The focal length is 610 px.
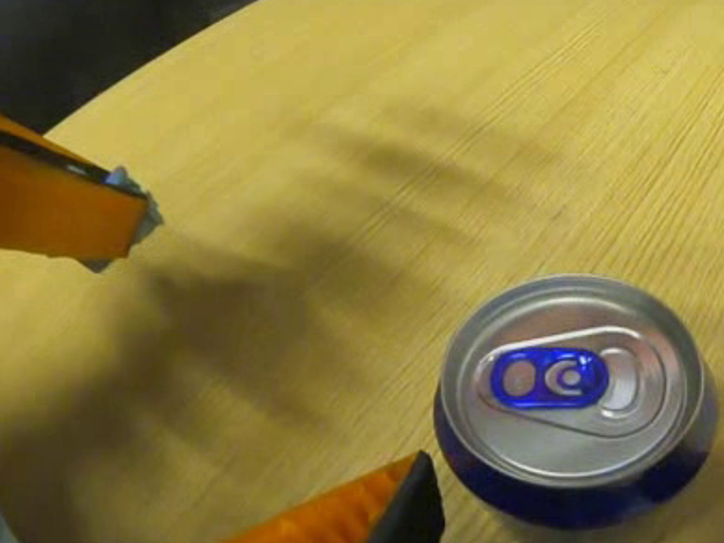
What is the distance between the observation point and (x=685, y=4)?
0.37 meters

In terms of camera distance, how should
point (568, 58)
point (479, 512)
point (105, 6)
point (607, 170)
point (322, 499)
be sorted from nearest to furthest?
point (322, 499), point (479, 512), point (607, 170), point (568, 58), point (105, 6)

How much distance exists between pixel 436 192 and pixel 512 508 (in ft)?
0.68

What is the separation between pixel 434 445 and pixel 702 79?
11.22 inches

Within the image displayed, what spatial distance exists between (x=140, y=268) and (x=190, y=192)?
6.8 cm

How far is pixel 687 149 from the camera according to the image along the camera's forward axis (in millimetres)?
263

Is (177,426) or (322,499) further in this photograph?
(177,426)

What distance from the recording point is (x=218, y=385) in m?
0.26

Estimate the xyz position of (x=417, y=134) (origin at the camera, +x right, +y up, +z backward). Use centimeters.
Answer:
(3.0, 8.9, -33.8)

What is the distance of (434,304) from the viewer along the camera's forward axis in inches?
9.87

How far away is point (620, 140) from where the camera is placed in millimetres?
282

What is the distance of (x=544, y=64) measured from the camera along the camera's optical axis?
0.35m

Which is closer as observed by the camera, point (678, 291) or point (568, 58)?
point (678, 291)

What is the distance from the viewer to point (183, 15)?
761 mm

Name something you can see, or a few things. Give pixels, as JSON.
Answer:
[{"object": "can", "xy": [576, 397]}]

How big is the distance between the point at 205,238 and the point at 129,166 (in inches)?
5.72

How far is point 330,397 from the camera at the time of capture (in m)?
0.24

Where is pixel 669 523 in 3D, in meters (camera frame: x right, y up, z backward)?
(0.088, -0.094, -0.156)
